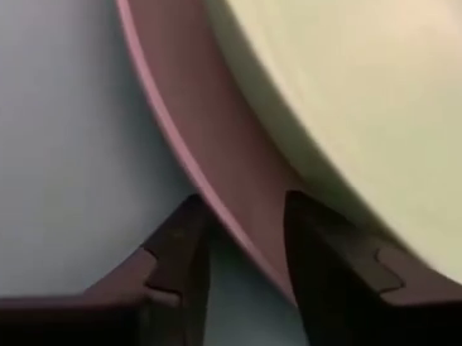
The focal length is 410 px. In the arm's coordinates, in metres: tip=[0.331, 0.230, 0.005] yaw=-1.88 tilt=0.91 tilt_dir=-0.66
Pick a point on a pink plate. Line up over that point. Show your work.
Pink plate: at (178, 89)
Spot straight below the gripper: (244, 223)
Offset right in the image ≈ -0.022 m
Offset up in the image ≈ 0.033 m
Image right, in the arm's axes = (cos(yaw), sin(yaw)) = (cos(-1.88), sin(-1.88)) = (-0.304, -0.953)
Image up, in the arm's axes = (-sin(yaw), cos(yaw)) = (0.953, -0.304)
Move = offset right * image right + offset up * image up = -0.022 * (-0.304, -0.953) + 0.033 * (0.953, -0.304) = (0.038, 0.011) m
New position = tip + move = (0.331, 0.230) + (0.038, 0.011) = (0.369, 0.241) m
Distance to move = sqrt(0.038^2 + 0.011^2) = 0.040 m
Lined up already (within 0.02 m)? 0.040 >= 0.02, so no
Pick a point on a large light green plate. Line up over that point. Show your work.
Large light green plate: at (407, 51)
Spot straight below the gripper: (244, 223)
Offset right in the image ≈ 0.074 m
Offset up in the image ≈ 0.078 m
Image right, in the arm's axes = (cos(yaw), sin(yaw)) = (cos(-1.88), sin(-1.88)) = (-0.304, -0.953)
Image up, in the arm's axes = (-sin(yaw), cos(yaw)) = (0.953, -0.304)
Move = offset right * image right + offset up * image up = 0.074 * (-0.304, -0.953) + 0.078 * (0.953, -0.304) = (0.052, -0.094) m
New position = tip + move = (0.331, 0.230) + (0.052, -0.094) = (0.383, 0.136) m
Distance to move = sqrt(0.052^2 + (-0.094)^2) = 0.107 m
Lined up already (within 0.02 m)? 0.107 >= 0.02, so no
